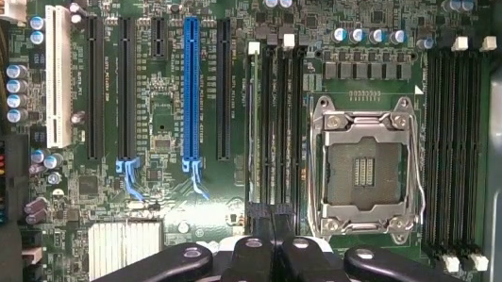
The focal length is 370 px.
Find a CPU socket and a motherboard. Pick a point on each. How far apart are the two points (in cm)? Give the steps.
CPU socket: pixel (364, 173), depth ≈ 25.3 cm
Motherboard: pixel (192, 91), depth ≈ 23.6 cm
Difference in the image plane ≈ 12.7 cm
Depth difference = 25.3 - 23.6 = 1.7 cm
Total distance = √(difference in the image plane² + depth difference²) = √(12.7² + 1.7²) = 12.8 cm
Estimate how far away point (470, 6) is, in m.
0.249
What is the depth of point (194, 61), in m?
0.235
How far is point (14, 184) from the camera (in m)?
0.218
